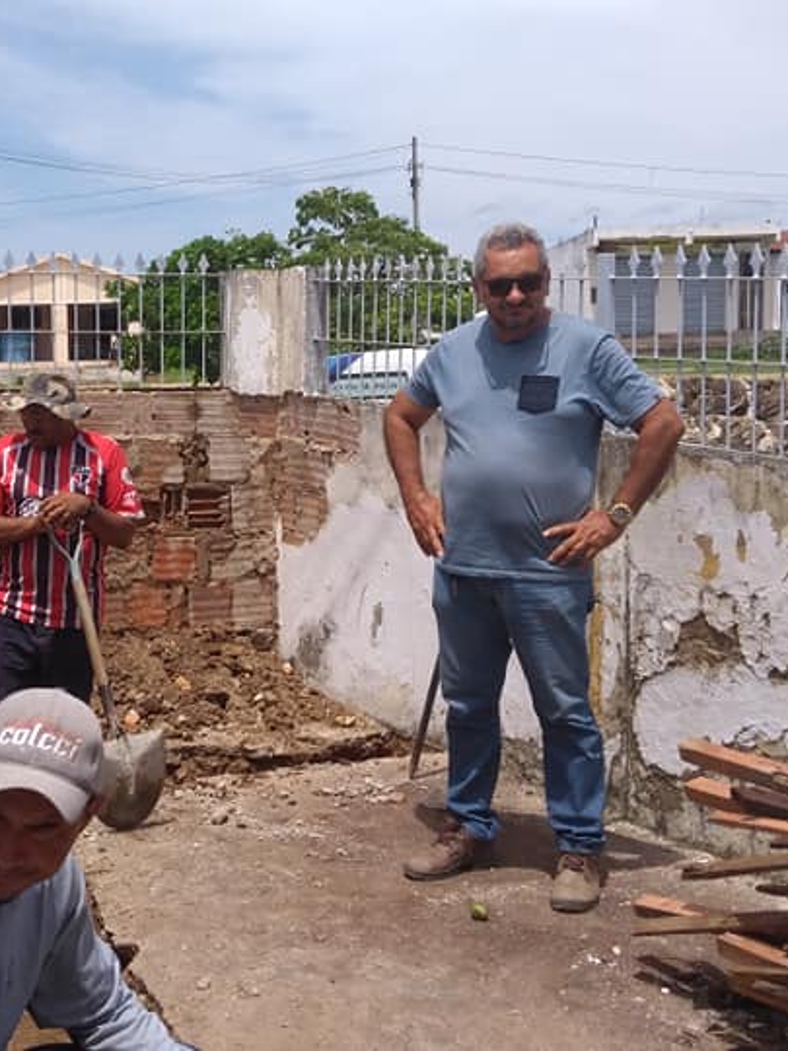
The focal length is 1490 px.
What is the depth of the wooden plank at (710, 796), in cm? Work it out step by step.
Opposite edges: (684, 790), (739, 802)
True span ≈ 14.6 cm
Apparent span = √((739 - 684)² + (802 - 790)²) = 56 px
Depth = focal length × true span / apparent span = 1490 × 14.6 / 56 = 388.5 cm
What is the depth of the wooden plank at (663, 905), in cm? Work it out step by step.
Opposite edges: (631, 906), (697, 906)
True span ≈ 18.0 cm
Apparent span = 697 - 631 = 66 px
Depth = focal length × true span / apparent span = 1490 × 18.0 / 66 = 406.4 cm
